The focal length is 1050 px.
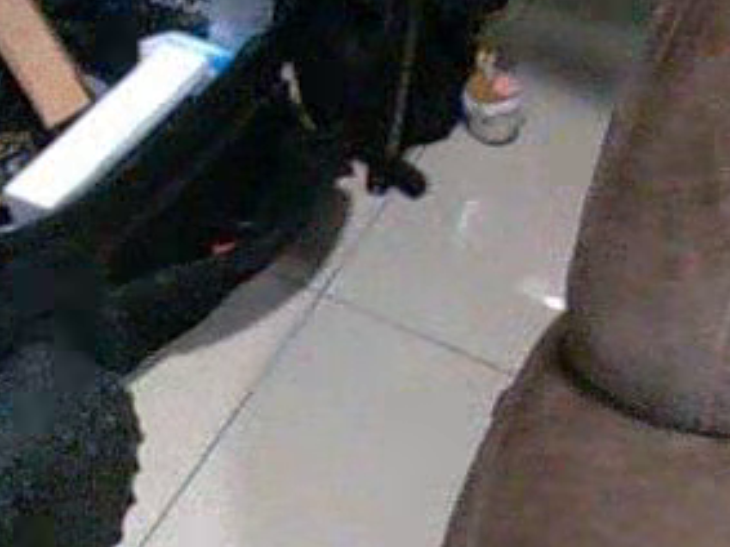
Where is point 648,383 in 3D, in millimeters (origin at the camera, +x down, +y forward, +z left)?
(54, 502, -138)

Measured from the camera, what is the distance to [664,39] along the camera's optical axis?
43.8cm

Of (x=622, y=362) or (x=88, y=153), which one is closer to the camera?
(x=622, y=362)

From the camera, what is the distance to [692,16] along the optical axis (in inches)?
16.87

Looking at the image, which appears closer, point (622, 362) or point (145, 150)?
point (622, 362)

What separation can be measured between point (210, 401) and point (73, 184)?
230 millimetres

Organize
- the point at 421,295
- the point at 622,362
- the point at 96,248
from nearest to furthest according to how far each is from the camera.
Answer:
1. the point at 622,362
2. the point at 96,248
3. the point at 421,295

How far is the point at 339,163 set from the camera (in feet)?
3.449

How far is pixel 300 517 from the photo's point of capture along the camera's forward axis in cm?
89.3

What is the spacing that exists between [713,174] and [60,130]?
782 millimetres

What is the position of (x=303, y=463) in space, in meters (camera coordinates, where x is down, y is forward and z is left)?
(0.171, 0.928, 0.056)

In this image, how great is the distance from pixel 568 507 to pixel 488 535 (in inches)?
1.63

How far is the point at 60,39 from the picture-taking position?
3.781ft

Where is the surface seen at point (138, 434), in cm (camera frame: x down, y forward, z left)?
(1.6, 10.5, 2.3)

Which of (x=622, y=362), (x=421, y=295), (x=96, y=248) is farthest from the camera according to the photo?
(x=421, y=295)

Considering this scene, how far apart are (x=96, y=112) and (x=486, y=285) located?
0.428 m

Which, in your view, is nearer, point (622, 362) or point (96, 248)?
point (622, 362)

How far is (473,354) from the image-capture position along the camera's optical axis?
1.033m

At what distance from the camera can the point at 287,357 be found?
1005 mm

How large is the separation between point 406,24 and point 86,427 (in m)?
0.976

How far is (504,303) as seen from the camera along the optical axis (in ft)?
3.565

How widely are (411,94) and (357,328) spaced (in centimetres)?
28.7

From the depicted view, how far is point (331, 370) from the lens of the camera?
1.001 metres
